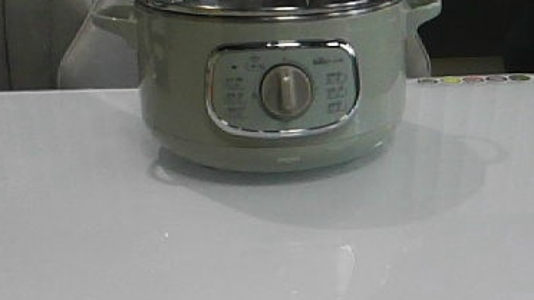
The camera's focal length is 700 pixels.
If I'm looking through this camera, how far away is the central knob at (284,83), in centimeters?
From where the picture was taken, the central knob at (284,83) is about 54.0 cm away.

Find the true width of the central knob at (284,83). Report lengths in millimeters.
Measured across, the central knob at (284,83) comes to 40 mm.

